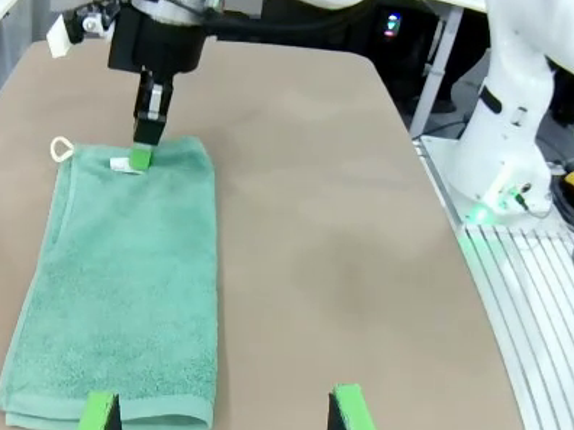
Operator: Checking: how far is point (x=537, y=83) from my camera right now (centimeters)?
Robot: 75
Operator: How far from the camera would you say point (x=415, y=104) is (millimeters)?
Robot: 2623
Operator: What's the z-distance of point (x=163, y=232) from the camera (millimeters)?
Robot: 520
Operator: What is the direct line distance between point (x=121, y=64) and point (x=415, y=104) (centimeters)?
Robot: 234
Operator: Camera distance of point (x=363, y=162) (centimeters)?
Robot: 67
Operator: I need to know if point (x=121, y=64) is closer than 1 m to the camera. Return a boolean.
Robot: true
